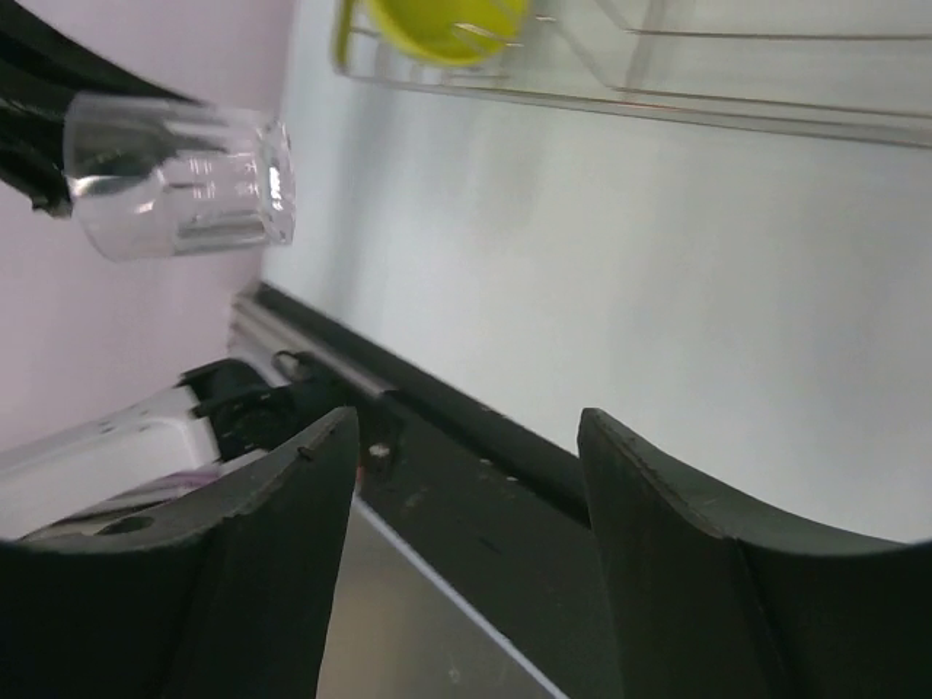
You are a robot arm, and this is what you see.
How far left/right must the TCP travel to sit in line with the dish rack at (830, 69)?
1: right 17.4 cm 2: left 17.4 cm
1
After a 41 cm push forward along its pointing axis, is the end effector still shy of the dish rack?
1: No 2: Yes
1
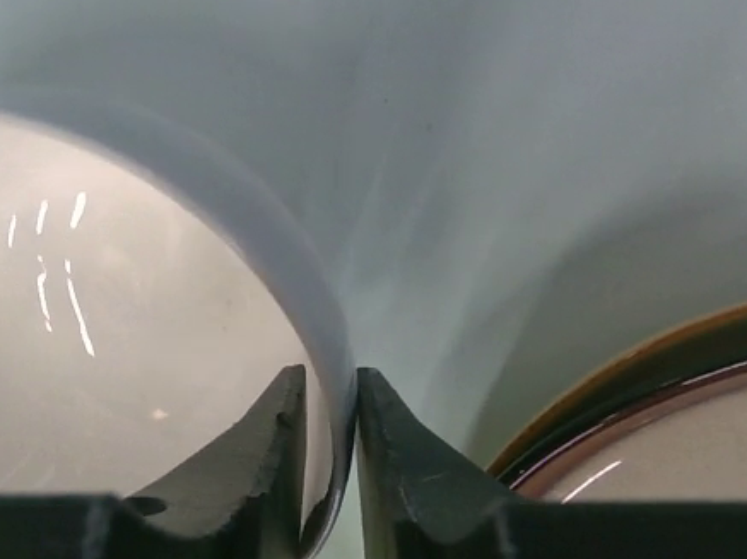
How far left/right must the TCP travel to sit in line with the white bowl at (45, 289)?
1: left 7.0 cm 2: right 7.0 cm
1
